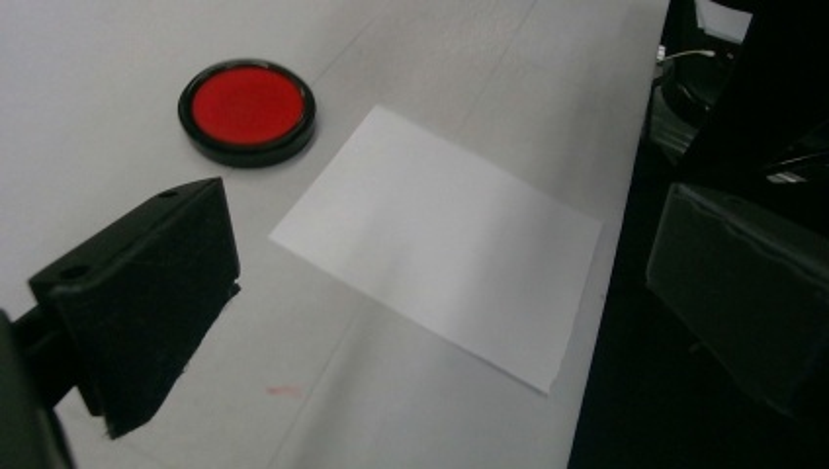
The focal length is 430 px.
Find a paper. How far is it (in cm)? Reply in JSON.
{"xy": [415, 219], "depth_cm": 22.1}
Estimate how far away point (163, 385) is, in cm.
6.8
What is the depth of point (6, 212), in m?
0.19
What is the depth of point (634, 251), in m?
0.26
